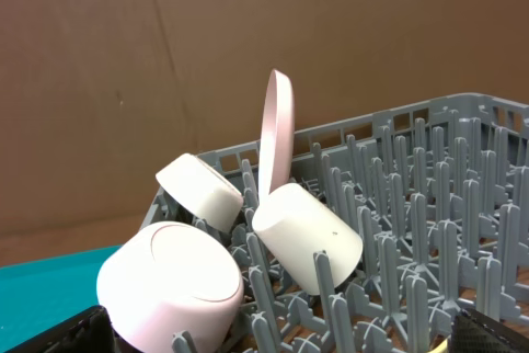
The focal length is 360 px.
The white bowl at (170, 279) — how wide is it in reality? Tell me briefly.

I'd put it at 0.105 meters.

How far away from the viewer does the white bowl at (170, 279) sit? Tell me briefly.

I'd say 0.251 meters.

